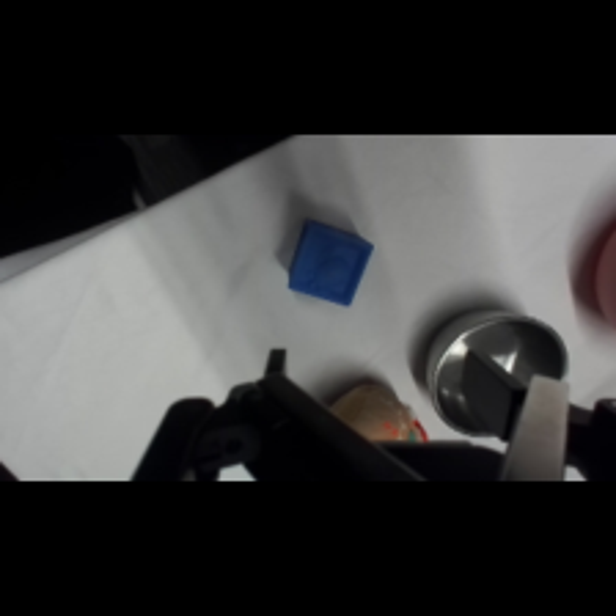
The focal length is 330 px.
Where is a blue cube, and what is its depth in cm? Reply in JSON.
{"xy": [331, 259], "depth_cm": 27.1}
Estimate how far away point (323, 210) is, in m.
0.30
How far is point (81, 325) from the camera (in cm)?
32.6
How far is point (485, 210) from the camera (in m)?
0.31
